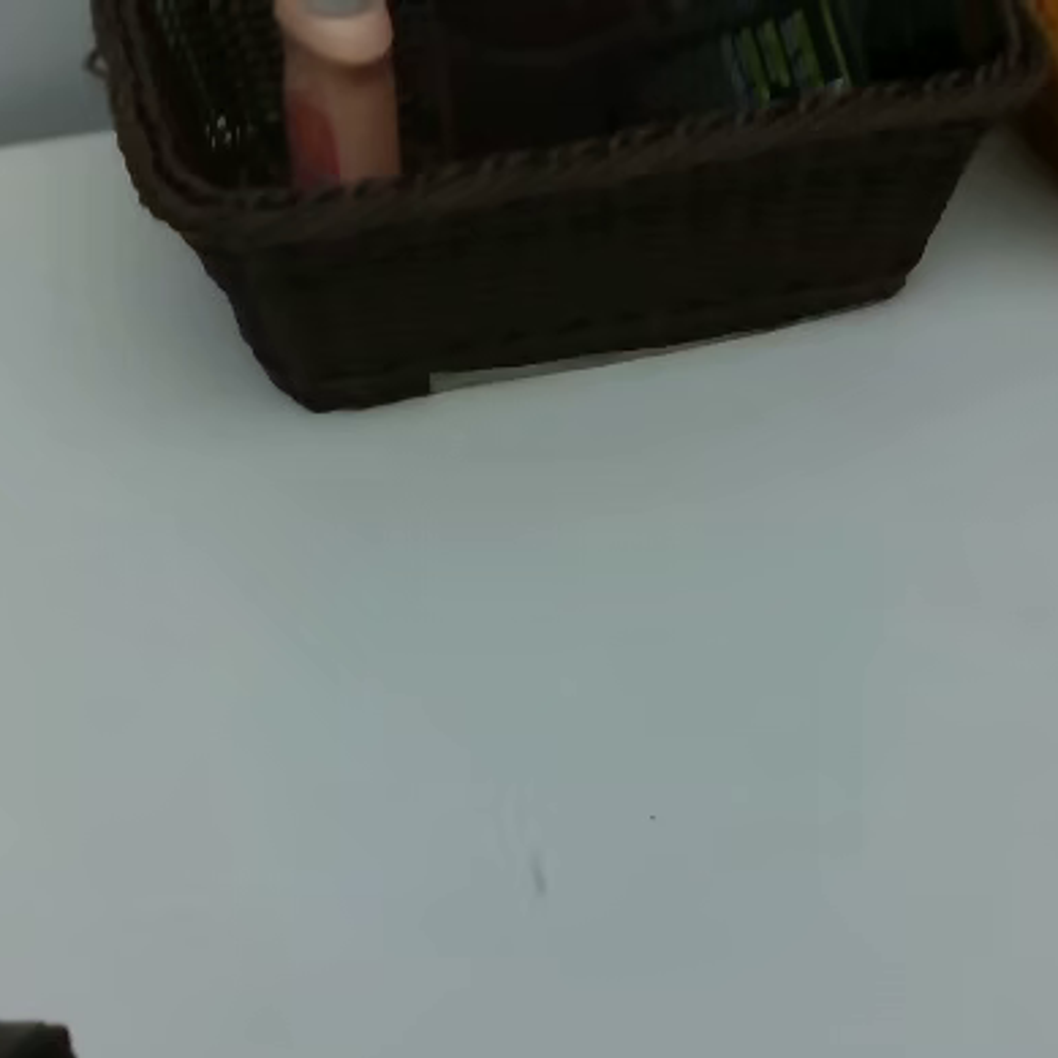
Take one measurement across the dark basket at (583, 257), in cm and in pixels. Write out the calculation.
True size ≈ 26.7 cm
Edges: (145, 205), (945, 205)
Size in the image = 945 - 145 = 800 px
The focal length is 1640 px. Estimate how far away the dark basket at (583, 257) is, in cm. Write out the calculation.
Distance = focal length × true size / size in the image = 1640 × 26.7 / 800 = 54.7 cm
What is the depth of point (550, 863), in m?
0.466
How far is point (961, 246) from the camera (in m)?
0.637
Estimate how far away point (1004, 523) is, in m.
0.552
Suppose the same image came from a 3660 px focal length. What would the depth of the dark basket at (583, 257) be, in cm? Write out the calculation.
Distance = focal length × true size / size in the image = 3660 × 26.7 / 800 = 122.2 cm
